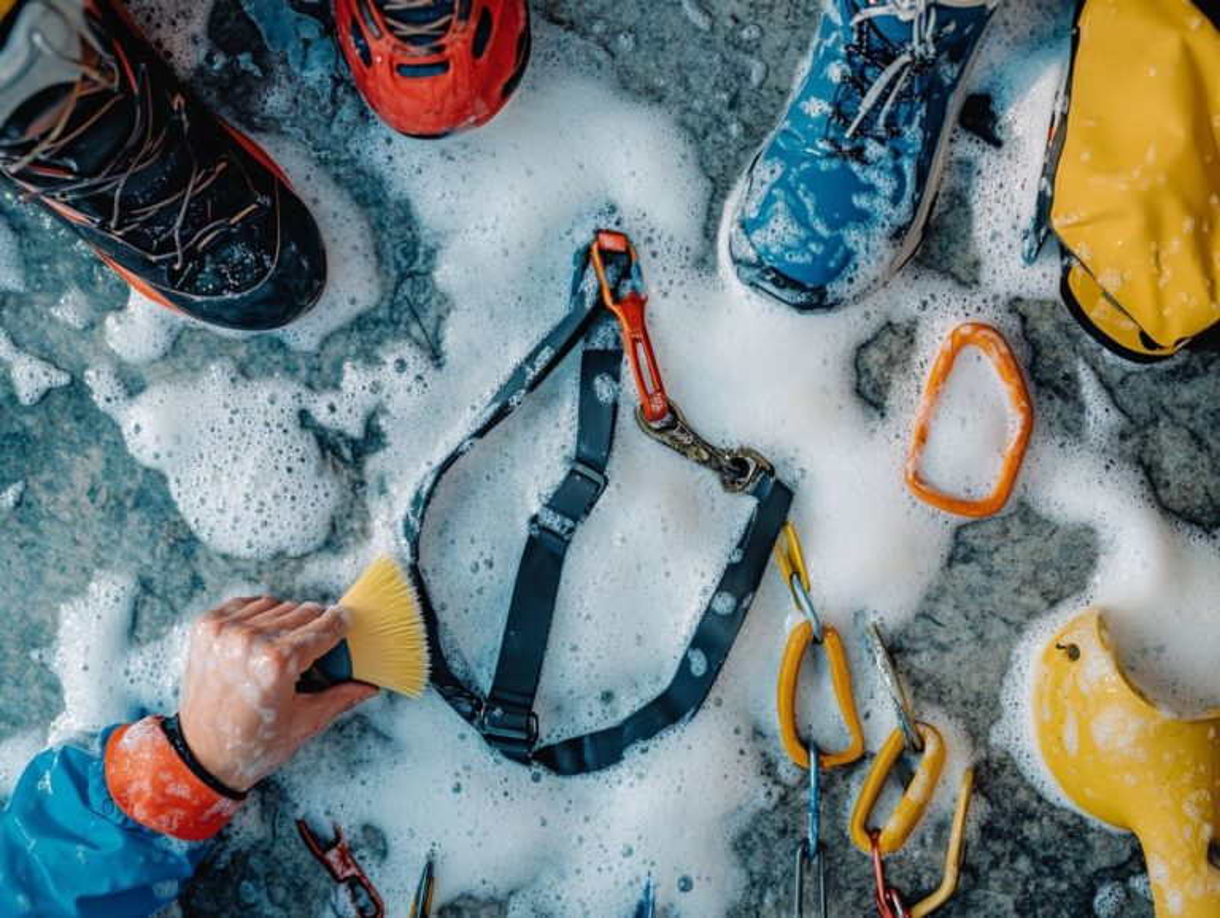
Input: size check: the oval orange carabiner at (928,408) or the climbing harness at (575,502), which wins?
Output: the climbing harness
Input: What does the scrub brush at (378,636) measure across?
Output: 7.1 cm
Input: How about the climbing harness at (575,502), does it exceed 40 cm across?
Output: no
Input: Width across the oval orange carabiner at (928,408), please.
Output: 7.1 cm
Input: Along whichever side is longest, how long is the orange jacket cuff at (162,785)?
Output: 8.3 cm
